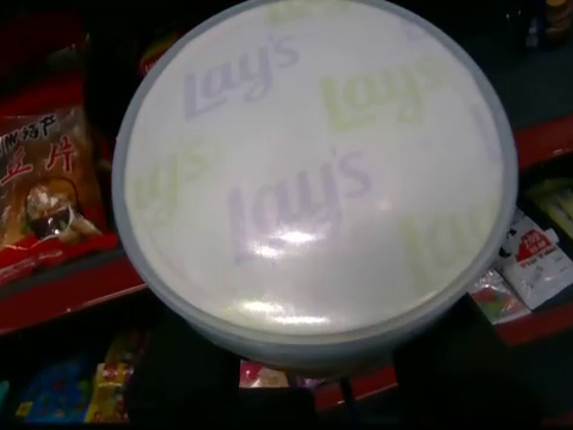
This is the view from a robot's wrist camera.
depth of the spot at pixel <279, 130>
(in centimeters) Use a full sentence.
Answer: Relative to the camera, the spot at pixel <279, 130> sits at a depth of 6.9 cm.
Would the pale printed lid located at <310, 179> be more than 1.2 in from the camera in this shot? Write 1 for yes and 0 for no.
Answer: 1
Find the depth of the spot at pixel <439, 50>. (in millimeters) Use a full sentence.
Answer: The z-distance from the camera to the spot at pixel <439, 50> is 73 mm.
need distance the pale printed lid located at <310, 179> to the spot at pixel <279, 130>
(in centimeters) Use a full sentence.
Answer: The pale printed lid located at <310, 179> and the spot at pixel <279, 130> are 1.1 cm apart.
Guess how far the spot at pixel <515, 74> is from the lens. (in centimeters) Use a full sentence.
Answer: From the lens, the spot at pixel <515, 74> is about 53.5 cm away.
